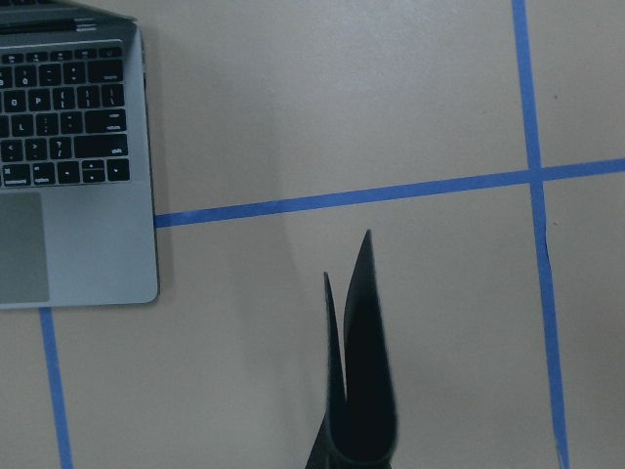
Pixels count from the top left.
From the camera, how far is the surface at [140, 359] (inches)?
14
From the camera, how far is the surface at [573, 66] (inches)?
13
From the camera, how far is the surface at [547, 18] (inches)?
13
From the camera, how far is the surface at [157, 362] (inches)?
14
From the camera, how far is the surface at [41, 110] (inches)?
13
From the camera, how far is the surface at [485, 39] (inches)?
13
